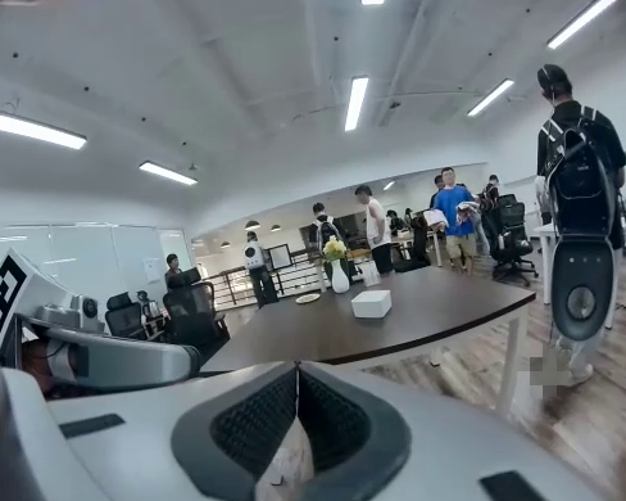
### Let me know whether the surface at (x=381, y=132) is farther from the camera than 700cm. Write 1 for yes and 0 for no.
0

### the depth at the surface at (x=394, y=278) in cm? Round it.
around 120cm

### the depth at the surface at (x=275, y=343) in cm? Round it.
around 68cm

### How far apart, point to point, are the surface at (x=394, y=278) and the surface at (x=326, y=168) in cm? Round it.
around 343cm

### What's the range from the camera to the surface at (x=119, y=271) in cm? Round it.
around 240cm

### Estimate depth: the surface at (x=326, y=168). Report lengths in cm. Round it.
around 403cm

### distance camera the surface at (x=430, y=287)
Report lengths in cm. Round it.
around 87cm

### For this image, determine the depth of the surface at (x=153, y=279). Report lengths in cm. Round it.
around 310cm

